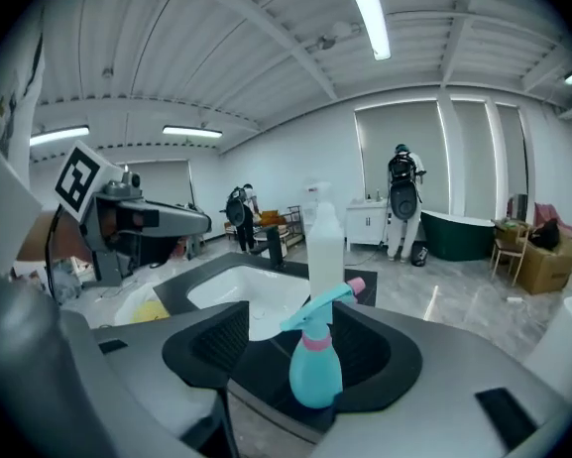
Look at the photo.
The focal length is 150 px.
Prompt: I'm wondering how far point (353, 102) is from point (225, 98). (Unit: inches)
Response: roughly 88.4 inches

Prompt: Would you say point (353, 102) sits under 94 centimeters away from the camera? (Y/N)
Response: N

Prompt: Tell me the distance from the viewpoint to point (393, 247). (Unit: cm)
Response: roughly 177.0 centimeters

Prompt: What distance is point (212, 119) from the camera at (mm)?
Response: roughly 2184 millimeters

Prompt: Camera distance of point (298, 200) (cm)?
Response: roughly 324.0 centimeters

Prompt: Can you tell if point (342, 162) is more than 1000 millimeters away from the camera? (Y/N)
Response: Y

